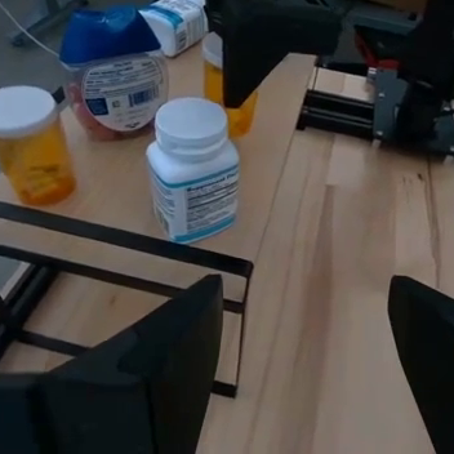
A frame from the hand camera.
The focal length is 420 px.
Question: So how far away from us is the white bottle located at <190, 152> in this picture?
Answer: Approx. 22.3 centimeters.

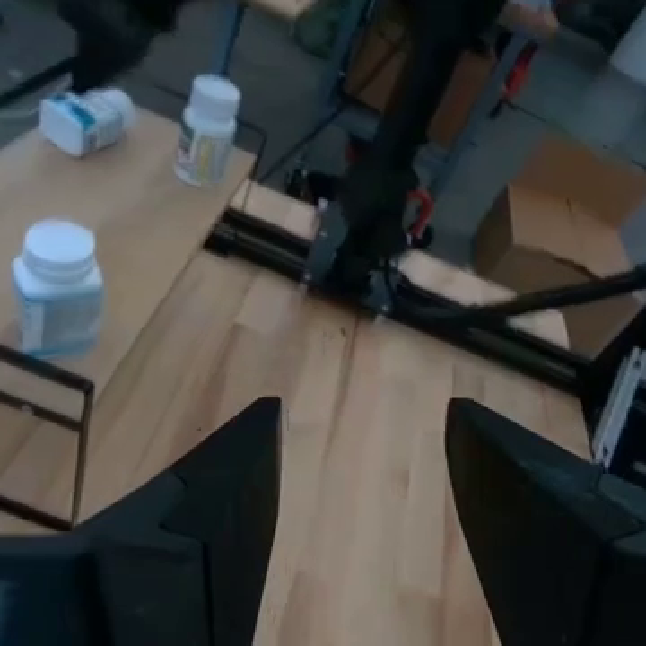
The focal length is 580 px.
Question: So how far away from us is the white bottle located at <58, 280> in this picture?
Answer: Approx. 34.1 centimeters.

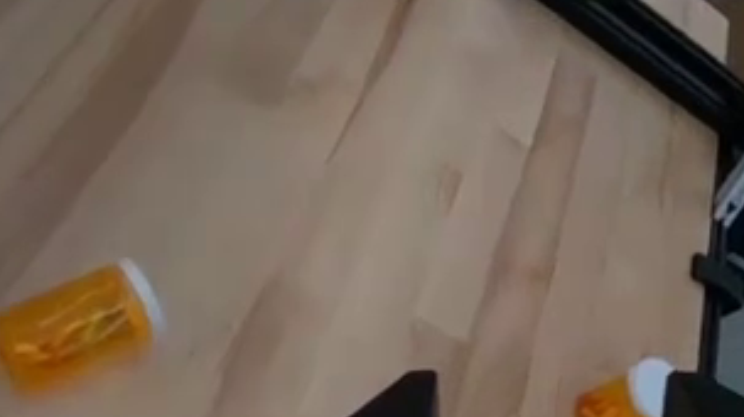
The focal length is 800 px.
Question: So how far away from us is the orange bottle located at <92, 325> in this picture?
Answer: Approx. 37.7 centimeters.

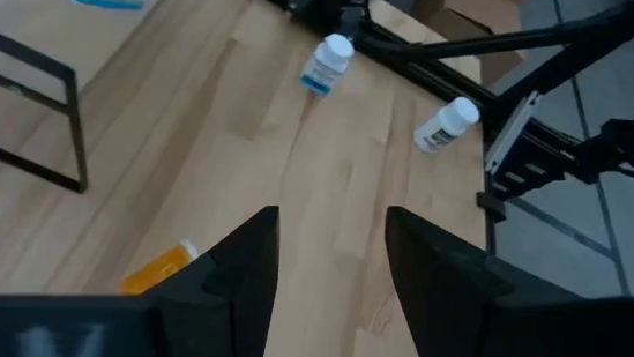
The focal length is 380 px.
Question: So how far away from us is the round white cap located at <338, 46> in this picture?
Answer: Approx. 50.0 centimeters.

